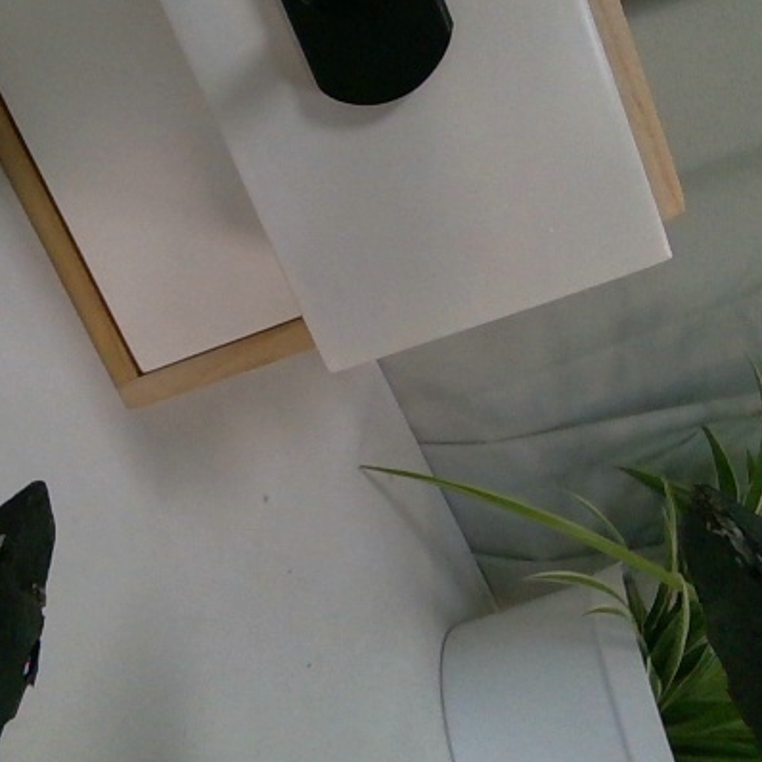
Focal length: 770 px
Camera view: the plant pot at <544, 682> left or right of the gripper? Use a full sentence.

Relative to the end effector, the plant pot at <544, 682> falls on the right.

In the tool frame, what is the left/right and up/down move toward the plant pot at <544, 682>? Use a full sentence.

The sideways and vertical offset from the gripper's axis to the plant pot at <544, 682> is 14.6cm to the right and 34.7cm down.

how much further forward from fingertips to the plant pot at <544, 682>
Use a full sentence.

Along the tool axis, the plant pot at <544, 682> sits beyond the tool tip by 21.8cm.

